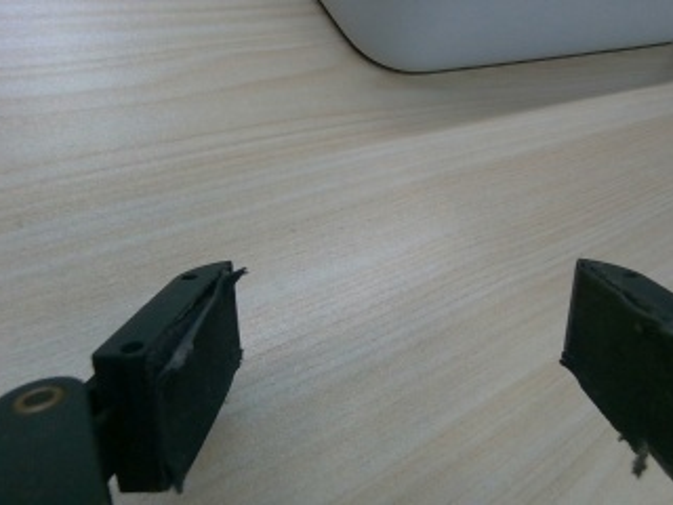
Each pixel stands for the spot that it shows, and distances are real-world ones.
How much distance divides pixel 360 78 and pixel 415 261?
93mm

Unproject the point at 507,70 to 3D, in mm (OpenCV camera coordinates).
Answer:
(93, -99, 241)

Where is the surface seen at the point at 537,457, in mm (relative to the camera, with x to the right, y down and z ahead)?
(60, 61, 132)

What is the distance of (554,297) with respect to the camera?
16.6cm

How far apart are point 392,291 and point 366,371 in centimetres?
2.9

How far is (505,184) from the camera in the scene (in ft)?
0.630

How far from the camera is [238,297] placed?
0.134m

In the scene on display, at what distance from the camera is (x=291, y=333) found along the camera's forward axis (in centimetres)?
13.2

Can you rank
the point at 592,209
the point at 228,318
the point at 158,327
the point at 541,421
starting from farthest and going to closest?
the point at 592,209 > the point at 541,421 > the point at 228,318 > the point at 158,327

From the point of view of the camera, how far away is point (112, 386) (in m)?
0.065

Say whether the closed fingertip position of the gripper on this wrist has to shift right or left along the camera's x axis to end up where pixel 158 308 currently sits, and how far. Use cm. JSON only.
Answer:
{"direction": "left", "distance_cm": 4.7}

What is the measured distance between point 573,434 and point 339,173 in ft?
0.386

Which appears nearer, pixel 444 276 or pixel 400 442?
pixel 400 442

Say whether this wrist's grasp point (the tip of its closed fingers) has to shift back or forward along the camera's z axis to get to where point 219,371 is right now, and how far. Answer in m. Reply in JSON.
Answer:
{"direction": "back", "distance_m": 0.025}

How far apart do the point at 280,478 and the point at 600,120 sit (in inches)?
9.52

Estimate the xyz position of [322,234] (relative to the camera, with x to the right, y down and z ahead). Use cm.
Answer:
(-0.4, -0.6, 15.3)

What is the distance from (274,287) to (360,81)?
0.110 m

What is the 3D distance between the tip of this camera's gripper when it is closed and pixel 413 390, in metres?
0.039

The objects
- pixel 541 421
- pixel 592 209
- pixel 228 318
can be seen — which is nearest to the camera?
pixel 228 318

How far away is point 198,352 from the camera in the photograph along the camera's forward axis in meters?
0.078

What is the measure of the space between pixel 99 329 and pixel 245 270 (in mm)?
39

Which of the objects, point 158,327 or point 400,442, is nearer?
point 158,327

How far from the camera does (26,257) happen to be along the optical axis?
124 millimetres

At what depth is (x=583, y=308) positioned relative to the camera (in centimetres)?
8.7

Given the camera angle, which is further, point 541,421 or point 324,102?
point 324,102

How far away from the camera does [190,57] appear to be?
0.179 metres

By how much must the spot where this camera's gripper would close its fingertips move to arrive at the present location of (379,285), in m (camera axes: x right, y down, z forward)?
(-0.003, 0.003, 0.036)
